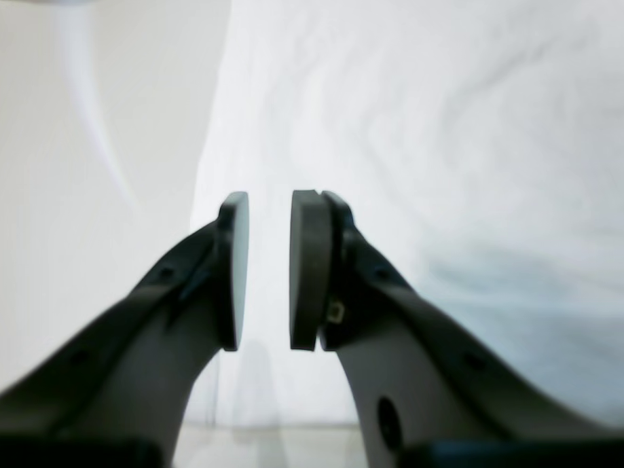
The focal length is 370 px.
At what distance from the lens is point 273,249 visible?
222mm

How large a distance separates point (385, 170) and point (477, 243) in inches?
2.73

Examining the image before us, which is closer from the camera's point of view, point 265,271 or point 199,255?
point 199,255

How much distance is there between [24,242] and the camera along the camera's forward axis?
23.8cm

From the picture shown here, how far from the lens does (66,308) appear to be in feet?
0.710

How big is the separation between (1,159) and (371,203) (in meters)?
0.284

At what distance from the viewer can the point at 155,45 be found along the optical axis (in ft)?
1.011

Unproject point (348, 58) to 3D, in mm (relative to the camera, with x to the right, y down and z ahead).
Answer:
(27, -130, 278)

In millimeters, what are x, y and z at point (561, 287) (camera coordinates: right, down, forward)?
(127, 28, 198)

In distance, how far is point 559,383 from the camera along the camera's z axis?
184 millimetres

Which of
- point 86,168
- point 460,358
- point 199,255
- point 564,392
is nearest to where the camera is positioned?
point 460,358

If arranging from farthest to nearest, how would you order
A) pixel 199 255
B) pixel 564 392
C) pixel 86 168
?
pixel 86 168 > pixel 564 392 > pixel 199 255

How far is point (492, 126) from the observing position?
24.3cm

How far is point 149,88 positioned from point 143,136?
4.8 cm

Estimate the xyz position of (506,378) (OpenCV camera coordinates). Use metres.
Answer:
(0.031, 0.023, 0.061)

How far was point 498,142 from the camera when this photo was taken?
23.8 centimetres

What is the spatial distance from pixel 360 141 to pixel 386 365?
0.192 metres

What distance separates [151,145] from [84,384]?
245 mm

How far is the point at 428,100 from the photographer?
25.7 cm

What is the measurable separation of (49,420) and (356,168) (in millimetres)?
214

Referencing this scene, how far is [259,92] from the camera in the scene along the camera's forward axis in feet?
0.902

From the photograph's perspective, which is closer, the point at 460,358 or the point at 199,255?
the point at 460,358

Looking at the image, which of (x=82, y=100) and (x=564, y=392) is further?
(x=82, y=100)
